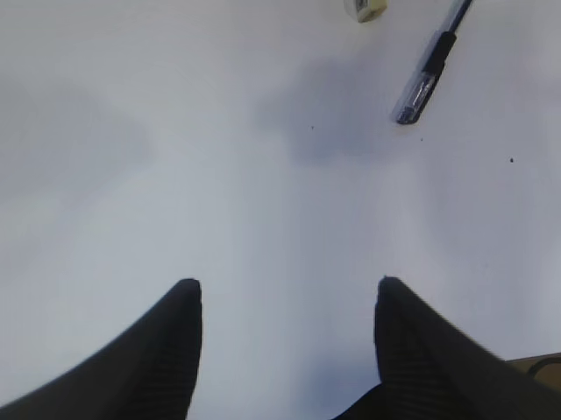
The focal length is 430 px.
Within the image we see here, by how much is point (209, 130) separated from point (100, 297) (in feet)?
0.417

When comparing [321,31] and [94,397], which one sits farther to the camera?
[321,31]

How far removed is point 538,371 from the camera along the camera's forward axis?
0.350 meters

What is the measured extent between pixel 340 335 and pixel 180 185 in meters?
0.150

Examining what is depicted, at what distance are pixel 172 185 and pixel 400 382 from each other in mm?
210

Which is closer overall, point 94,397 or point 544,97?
point 94,397

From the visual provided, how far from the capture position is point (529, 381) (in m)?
0.073

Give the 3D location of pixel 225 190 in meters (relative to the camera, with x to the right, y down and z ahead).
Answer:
(-0.036, -0.004, 0.284)

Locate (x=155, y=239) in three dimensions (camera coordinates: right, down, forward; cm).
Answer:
(-8.1, 2.8, 27.9)

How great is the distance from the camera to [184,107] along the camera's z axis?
27.7cm

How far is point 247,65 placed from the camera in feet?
0.920

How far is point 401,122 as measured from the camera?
293 mm

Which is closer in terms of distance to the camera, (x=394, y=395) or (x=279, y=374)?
(x=394, y=395)

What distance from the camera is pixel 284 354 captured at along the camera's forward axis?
0.296 meters

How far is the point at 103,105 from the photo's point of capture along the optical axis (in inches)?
10.63

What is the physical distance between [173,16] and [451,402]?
0.266 m

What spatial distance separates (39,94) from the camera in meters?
0.265
